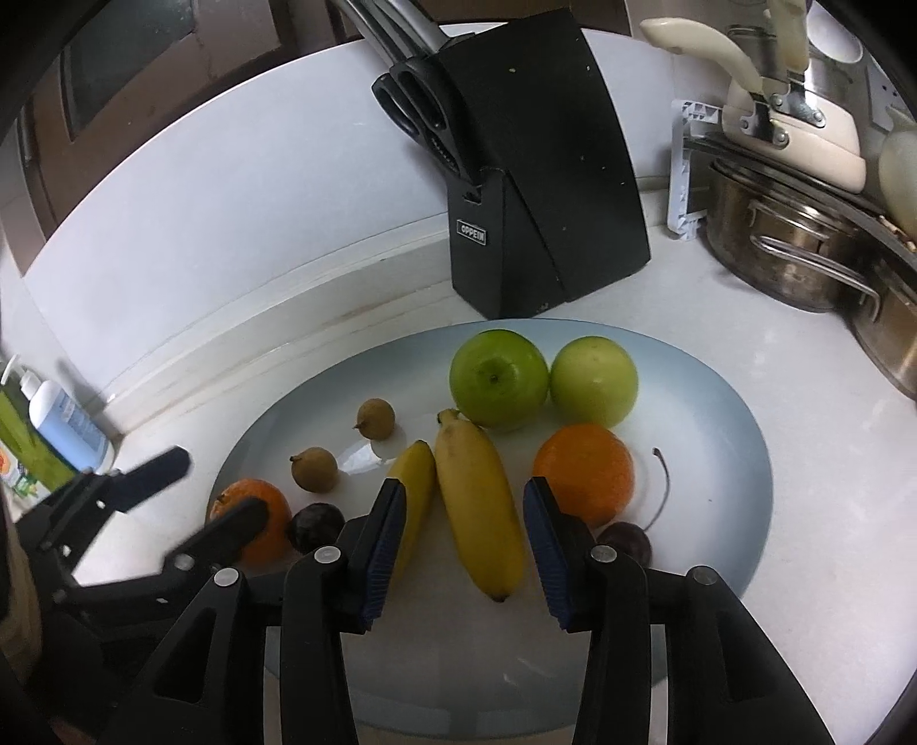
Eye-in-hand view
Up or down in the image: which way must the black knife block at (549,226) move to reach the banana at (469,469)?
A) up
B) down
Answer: B
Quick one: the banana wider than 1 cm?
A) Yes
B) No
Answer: A
